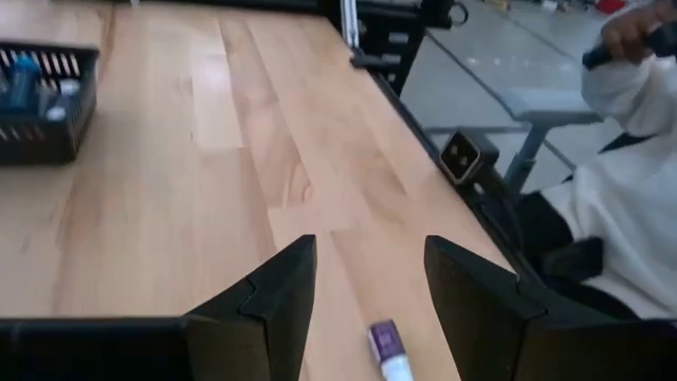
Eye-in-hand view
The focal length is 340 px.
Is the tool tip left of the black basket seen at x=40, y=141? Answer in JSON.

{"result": false}

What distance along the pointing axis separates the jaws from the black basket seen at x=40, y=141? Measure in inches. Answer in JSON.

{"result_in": 5.7}

